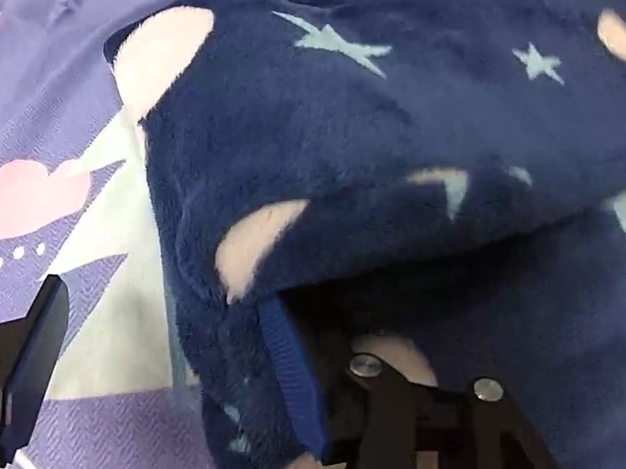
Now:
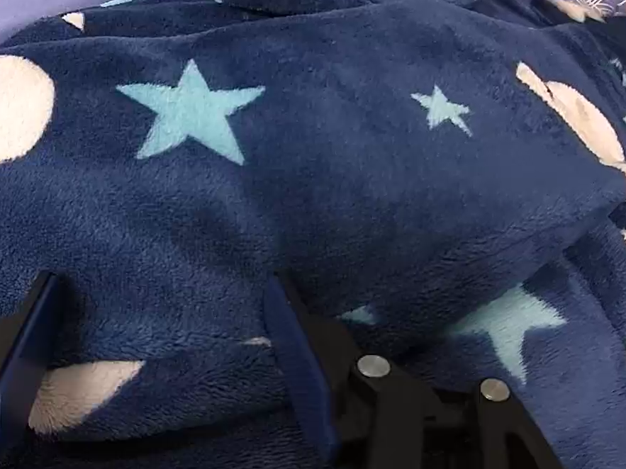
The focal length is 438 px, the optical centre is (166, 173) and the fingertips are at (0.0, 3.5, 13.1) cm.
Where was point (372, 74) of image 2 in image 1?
[476, 35]
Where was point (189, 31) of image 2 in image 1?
[328, 1]
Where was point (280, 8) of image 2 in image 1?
out of view
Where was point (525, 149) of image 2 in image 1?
[610, 92]
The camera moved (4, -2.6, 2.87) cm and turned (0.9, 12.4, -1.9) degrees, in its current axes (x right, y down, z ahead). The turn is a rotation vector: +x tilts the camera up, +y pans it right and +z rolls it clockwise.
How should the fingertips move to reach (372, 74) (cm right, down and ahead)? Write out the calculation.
Match in image 1: (476, 35)
Lens distortion: too large to triangulate
Estimated depth ~ 15.7 cm
Right of the camera ~ 8.2 cm
Down from the camera ~ -3.9 cm
From the fingertips = (right, down, depth) - fingertips = (8.2, -3.9, 15.7) - (0.0, 3.5, 13.1) = (8.2, -7.4, 2.6) cm
If I closed now, would that point be between the fingertips? no
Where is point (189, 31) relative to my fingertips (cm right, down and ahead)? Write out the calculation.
Match in image 1: (328, 1)
Lens distortion: too large to triangulate
Estimated depth ~ 19.7 cm
Right of the camera ~ 1.1 cm
Down from the camera ~ -6.6 cm
From the fingertips = (right, down, depth) - fingertips = (1.1, -6.6, 19.7) - (0.0, 3.5, 13.1) = (1.1, -10.1, 6.6) cm
If I closed now, would that point be between the fingertips? no
